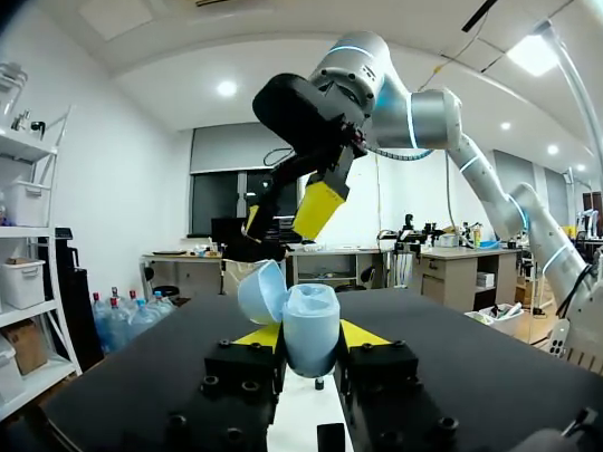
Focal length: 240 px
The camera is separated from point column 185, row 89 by 1.9 m.
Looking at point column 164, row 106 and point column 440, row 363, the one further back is point column 164, row 106.
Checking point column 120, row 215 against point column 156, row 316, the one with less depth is point column 156, row 316.
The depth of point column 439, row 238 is 2.4 m.
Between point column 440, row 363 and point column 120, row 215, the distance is 2.6 m.
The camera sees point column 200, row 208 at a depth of 3.1 m.
